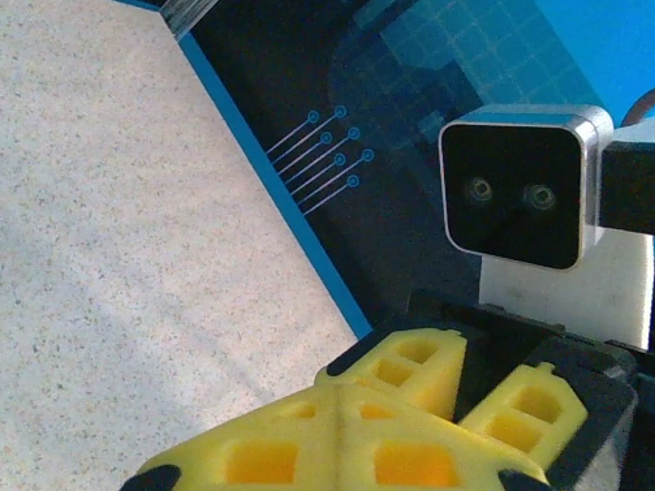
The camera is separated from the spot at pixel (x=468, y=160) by 144 mm.
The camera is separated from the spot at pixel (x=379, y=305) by 748 mm.
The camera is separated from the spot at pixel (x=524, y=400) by 114 mm.
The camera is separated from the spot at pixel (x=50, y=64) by 499 mm.
